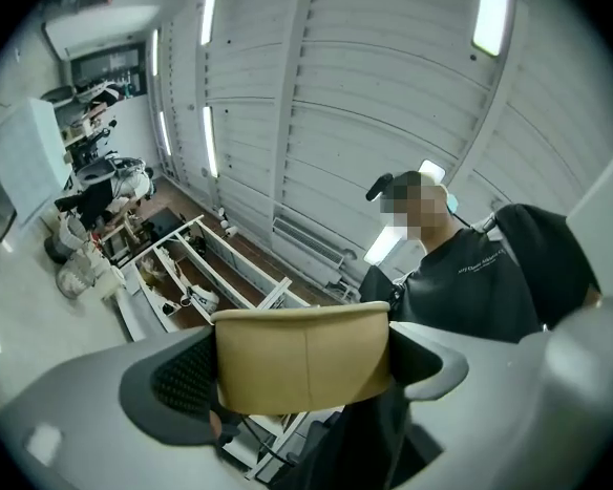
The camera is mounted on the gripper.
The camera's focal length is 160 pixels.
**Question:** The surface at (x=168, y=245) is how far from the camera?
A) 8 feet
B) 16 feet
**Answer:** A)

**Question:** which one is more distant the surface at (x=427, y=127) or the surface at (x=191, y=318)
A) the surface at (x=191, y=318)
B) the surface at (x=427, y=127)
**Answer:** A)

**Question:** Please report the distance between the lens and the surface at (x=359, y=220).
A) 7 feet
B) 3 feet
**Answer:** A)

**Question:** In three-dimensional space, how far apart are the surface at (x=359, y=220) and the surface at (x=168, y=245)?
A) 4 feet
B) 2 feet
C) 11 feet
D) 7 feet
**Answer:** C)

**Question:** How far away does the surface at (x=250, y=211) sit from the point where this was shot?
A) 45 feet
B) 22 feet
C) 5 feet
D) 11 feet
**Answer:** D)

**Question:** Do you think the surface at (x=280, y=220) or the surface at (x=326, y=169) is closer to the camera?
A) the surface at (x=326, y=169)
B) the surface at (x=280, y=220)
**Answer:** A)

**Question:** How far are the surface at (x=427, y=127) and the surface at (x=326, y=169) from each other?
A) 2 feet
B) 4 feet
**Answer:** B)

